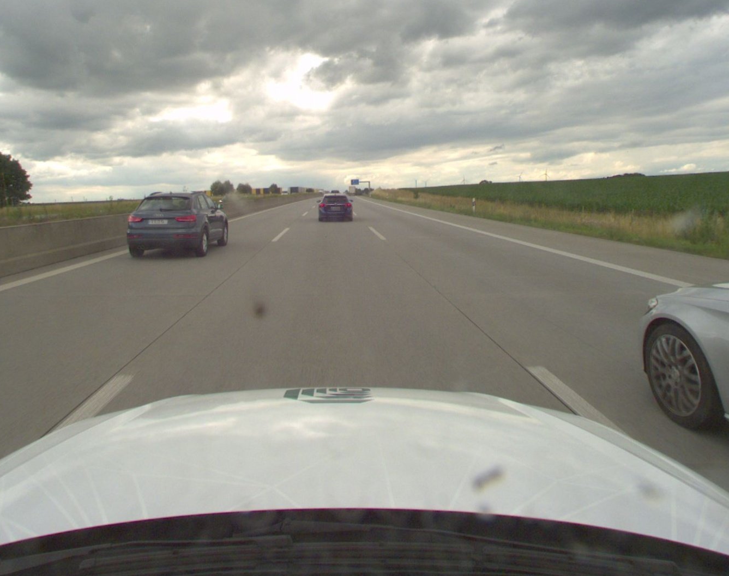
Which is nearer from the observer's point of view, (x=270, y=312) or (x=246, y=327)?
(x=246, y=327)

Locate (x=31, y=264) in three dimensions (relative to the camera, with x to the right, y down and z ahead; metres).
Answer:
(-6.86, -0.46, 10.50)

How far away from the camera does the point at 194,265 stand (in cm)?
1112

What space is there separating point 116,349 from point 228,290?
10.5 feet

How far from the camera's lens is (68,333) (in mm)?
5719

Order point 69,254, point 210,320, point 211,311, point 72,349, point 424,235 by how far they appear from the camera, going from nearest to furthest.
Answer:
point 72,349 < point 210,320 < point 211,311 < point 69,254 < point 424,235

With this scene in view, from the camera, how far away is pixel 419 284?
878 cm

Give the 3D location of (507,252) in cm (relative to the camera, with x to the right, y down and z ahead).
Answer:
(344, -90, 1317)

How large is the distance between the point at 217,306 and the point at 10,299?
3237mm

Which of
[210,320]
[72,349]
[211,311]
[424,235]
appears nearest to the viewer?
[72,349]

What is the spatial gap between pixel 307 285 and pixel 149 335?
11.1 ft

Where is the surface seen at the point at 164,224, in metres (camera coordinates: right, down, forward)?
(-3.87, -1.20, 9.92)

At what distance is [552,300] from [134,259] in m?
7.61

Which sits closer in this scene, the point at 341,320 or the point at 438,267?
the point at 341,320

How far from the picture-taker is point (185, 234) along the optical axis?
1084 cm

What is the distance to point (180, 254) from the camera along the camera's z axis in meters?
10.5

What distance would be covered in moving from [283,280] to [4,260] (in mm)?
5491

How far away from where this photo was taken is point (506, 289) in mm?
8446

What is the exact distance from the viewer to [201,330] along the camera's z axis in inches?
231

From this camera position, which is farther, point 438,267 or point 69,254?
point 69,254

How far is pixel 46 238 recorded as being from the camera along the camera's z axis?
36.6 feet

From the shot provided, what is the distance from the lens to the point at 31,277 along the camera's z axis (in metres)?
9.41

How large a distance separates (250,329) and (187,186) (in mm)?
20459
